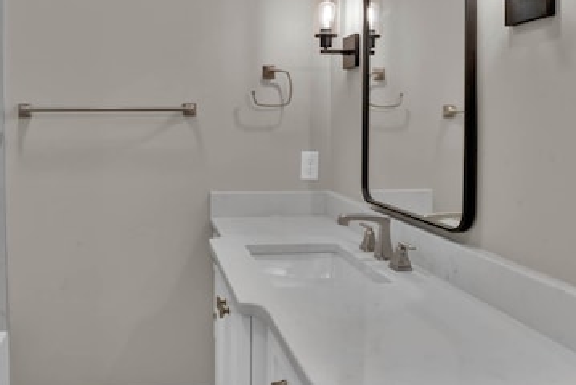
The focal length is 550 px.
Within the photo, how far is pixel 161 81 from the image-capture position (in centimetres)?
212

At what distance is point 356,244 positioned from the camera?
1843 millimetres

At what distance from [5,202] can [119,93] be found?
0.62m

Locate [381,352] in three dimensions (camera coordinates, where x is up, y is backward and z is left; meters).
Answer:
(-0.27, -1.01, -0.15)

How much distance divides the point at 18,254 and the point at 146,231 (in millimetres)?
510

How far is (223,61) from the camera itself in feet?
7.15

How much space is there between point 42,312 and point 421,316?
1555 mm

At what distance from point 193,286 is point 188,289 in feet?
0.08

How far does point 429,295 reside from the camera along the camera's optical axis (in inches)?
52.9

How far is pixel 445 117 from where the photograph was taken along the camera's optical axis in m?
1.45

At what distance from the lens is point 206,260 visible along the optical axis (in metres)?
2.27

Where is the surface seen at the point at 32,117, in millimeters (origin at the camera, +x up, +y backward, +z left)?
(287, -2008, 994)

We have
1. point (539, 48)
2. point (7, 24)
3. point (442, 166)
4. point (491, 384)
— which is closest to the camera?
point (491, 384)

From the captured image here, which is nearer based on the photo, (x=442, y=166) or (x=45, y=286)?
(x=442, y=166)

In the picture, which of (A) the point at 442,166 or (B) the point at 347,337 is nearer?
(B) the point at 347,337

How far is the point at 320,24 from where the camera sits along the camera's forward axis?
2.04m

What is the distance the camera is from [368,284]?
1425 millimetres

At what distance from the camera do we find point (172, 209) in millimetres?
2205

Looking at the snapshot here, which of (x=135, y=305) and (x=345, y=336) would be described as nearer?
(x=345, y=336)

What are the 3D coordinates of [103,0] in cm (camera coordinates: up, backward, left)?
(75, -202, 72)

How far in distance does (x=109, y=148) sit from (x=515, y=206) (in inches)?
57.9

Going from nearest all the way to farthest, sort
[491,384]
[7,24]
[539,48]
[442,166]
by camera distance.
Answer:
[491,384]
[539,48]
[442,166]
[7,24]

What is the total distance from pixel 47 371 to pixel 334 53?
1.67 meters
